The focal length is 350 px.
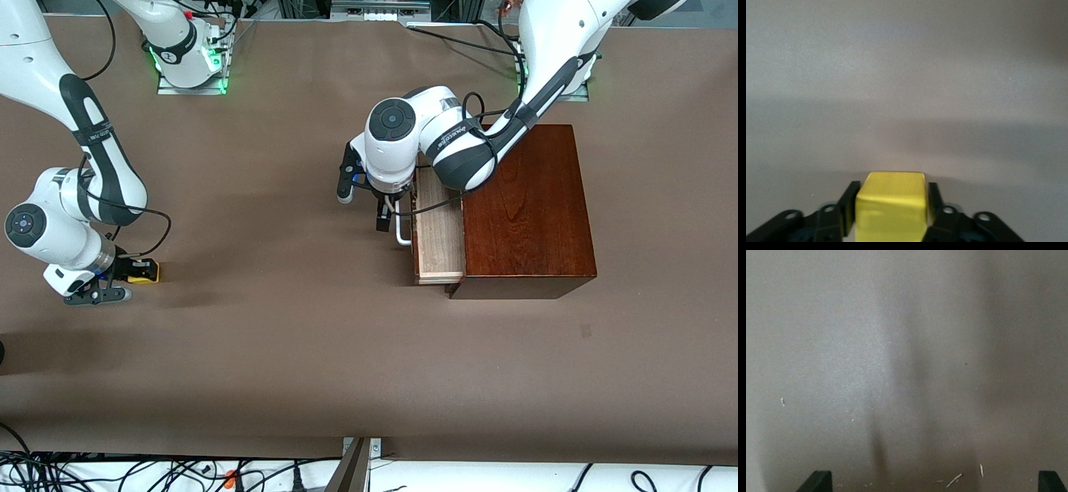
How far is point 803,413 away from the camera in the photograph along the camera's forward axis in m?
0.29

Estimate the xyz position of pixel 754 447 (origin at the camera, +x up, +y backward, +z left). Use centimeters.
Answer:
(-6.0, -29.9, 11.9)

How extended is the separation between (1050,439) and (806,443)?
7.72 inches

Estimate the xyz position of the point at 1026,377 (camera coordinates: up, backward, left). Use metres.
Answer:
(-0.005, -0.269, -0.095)

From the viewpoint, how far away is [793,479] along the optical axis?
0.30 m

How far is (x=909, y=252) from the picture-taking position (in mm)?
263

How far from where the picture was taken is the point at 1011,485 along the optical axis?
28.3 centimetres

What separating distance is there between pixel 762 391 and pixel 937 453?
14.5cm

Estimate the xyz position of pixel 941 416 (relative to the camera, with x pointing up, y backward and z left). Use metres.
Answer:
(-0.036, -0.281, -0.028)

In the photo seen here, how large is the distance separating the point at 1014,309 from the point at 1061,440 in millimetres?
113

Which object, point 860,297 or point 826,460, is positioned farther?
point 826,460

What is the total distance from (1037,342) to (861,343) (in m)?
0.14

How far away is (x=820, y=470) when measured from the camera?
0.975ft

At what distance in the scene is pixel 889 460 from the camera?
29.0 centimetres

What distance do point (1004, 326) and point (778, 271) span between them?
179 mm

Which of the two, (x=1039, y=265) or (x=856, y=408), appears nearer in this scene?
(x=1039, y=265)

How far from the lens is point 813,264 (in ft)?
0.89

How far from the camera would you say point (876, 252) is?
10.44 inches

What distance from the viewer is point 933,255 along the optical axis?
0.26m

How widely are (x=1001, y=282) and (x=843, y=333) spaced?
12.8 centimetres
